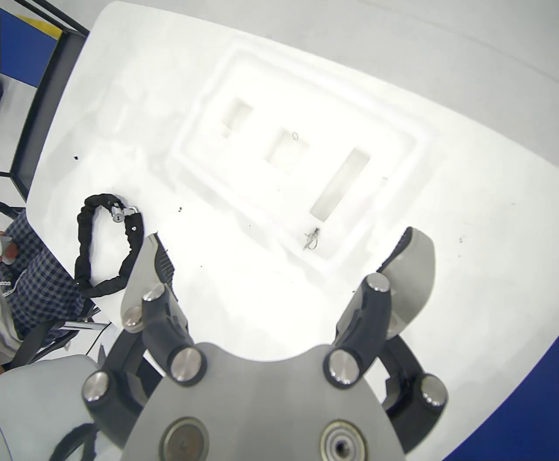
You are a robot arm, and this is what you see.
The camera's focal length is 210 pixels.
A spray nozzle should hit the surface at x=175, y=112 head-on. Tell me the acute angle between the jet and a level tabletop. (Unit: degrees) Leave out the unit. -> 90
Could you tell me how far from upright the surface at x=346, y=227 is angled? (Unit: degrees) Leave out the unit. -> 85
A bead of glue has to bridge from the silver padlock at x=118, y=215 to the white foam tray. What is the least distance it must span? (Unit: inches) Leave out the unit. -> 6.0
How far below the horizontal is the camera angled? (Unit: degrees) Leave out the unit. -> 74
